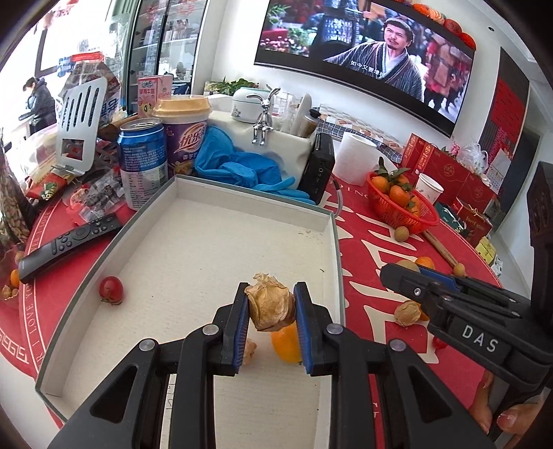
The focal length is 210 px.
The range from the camera to the papery husked groundcherry located at (270, 306) is 102 mm.
Looking through the camera, the shallow grey-rimmed white tray located at (194, 242) is about 220 mm away.
Behind the red cherry tomato located at (111, 289), at a greater camera distance, sits the basket located at (399, 211), by 157 mm.
The camera is separated from the point at (115, 328) by 131 mm.
